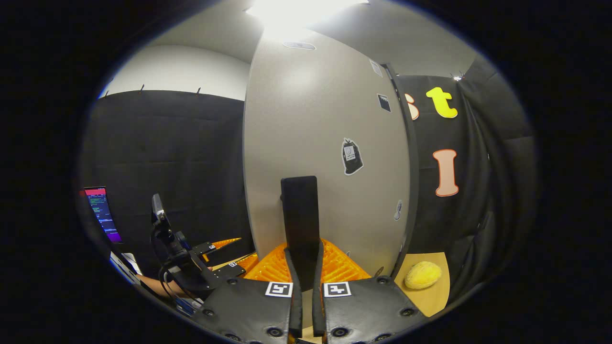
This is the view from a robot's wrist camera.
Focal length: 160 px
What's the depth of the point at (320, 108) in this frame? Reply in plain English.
I'd say 162 millimetres.
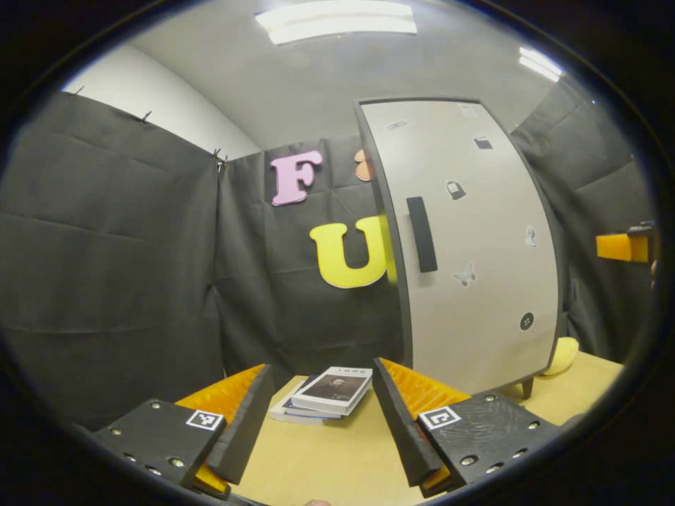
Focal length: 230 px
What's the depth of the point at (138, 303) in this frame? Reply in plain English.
I'd say 556 millimetres.
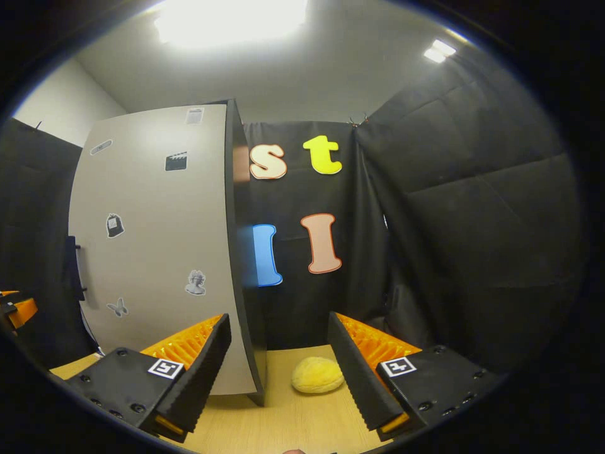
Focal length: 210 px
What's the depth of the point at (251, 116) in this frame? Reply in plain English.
I'd say 1026 millimetres.
